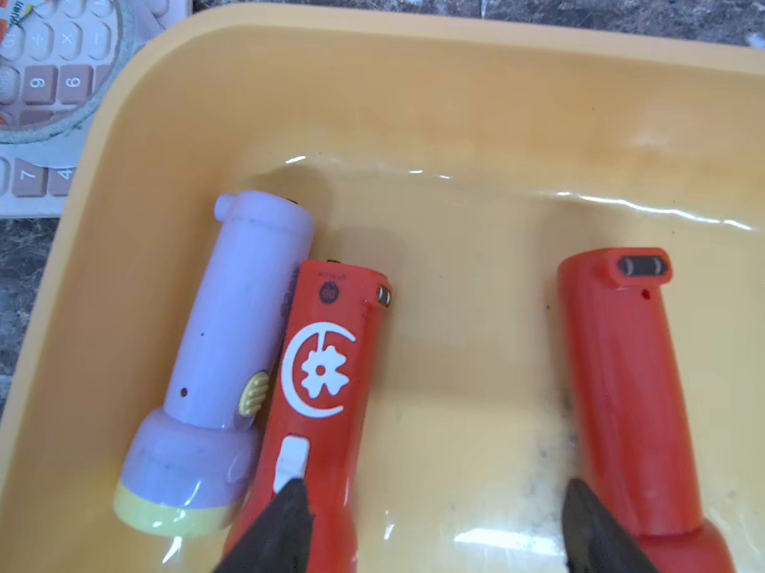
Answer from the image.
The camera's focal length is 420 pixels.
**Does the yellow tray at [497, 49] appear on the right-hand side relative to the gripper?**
Yes.

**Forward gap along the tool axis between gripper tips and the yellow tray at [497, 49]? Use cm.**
7.6cm.

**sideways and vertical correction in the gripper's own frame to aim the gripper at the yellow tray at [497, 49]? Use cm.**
1.8cm right / 8.4cm up.

